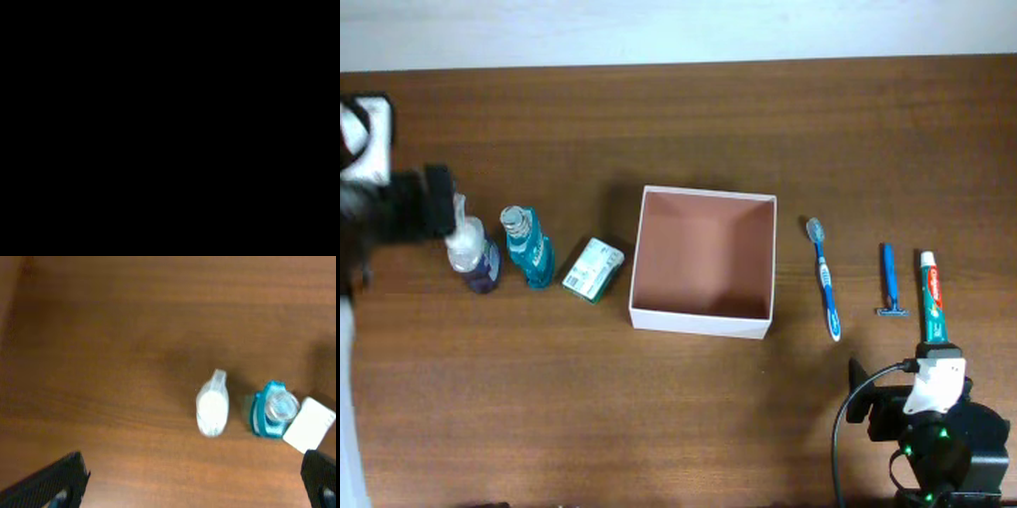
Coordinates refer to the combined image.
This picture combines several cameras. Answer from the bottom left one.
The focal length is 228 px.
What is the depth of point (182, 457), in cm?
41.9
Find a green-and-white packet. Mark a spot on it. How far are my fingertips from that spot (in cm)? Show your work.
Where the fingertips would meet: pixel (194, 463), depth: about 9.5 cm
Green-and-white packet: pixel (309, 424), depth: about 38.2 cm
Forward = object depth - fingertip depth = 38.2 - 9.5 = 28.7 cm
Right of the fingertips: about 19.1 cm
Down from the fingertips: about 3.7 cm
Distance = sqrt(forward^2 + right^2 + down^2) = sqrt(28.7^2 + 19.1^2 + 3.7^2) = 34.7 cm
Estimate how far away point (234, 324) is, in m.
0.463
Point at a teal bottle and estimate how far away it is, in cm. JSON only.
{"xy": [273, 408], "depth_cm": 25.6}
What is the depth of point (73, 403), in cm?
46.2
